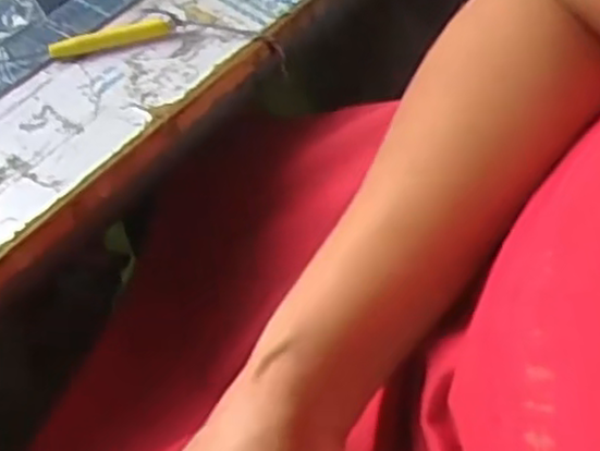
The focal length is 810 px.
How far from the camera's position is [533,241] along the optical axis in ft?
1.02

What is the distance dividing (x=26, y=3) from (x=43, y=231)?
18.3cm

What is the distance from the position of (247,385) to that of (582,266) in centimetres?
13.0

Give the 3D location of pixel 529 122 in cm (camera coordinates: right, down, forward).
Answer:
(9.7, -4.4, 34.3)

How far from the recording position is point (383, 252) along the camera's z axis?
1.092ft

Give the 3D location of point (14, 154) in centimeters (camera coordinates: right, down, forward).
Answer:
(-16.0, -4.0, 45.1)

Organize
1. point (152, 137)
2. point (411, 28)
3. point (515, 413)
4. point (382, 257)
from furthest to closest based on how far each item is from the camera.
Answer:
point (411, 28), point (152, 137), point (382, 257), point (515, 413)

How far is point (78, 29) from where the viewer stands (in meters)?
0.52

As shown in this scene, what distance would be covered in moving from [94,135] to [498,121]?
0.767 ft

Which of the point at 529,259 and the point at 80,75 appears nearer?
the point at 529,259

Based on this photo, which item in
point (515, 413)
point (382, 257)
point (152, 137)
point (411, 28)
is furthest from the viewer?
point (411, 28)

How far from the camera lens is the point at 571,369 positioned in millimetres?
265

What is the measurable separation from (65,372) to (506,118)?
290 mm

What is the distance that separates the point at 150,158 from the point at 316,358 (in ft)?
0.66

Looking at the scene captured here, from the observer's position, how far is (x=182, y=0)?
53.2 cm

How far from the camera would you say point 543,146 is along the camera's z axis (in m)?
0.34

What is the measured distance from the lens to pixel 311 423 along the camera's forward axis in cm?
31.1

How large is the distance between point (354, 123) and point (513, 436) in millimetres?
283

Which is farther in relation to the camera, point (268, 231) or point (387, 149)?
point (268, 231)

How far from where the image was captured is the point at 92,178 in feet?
1.45

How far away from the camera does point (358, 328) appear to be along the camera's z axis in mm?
328

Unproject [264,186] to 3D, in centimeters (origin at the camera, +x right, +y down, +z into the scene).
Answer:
(-2.2, -2.4, 50.4)

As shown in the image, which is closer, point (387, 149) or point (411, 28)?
point (387, 149)
